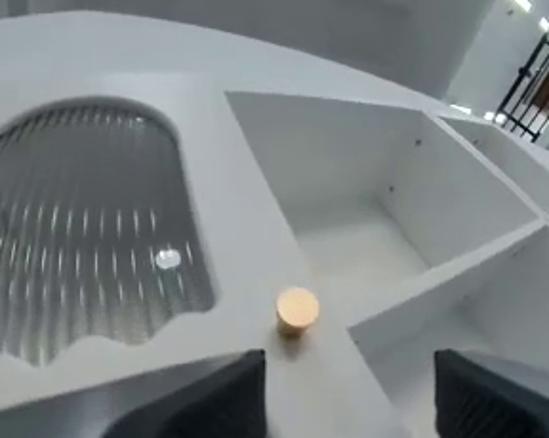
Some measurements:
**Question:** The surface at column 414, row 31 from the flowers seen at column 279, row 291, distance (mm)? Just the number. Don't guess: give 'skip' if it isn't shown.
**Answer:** skip

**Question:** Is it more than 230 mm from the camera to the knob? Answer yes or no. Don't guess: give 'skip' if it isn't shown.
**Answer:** no

